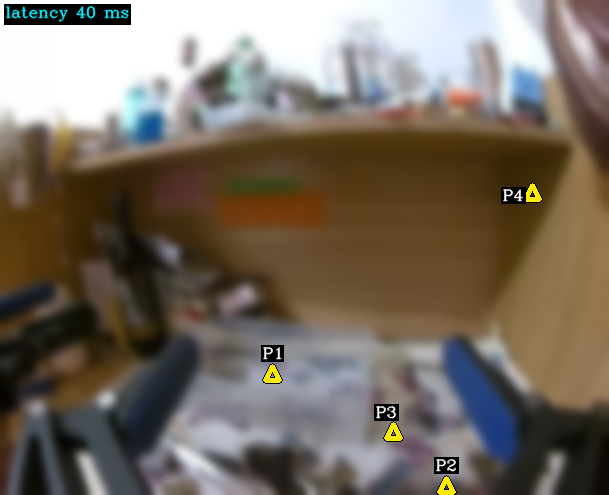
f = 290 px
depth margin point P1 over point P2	9.2 inches
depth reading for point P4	12.3 inches
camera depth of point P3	11.2 inches
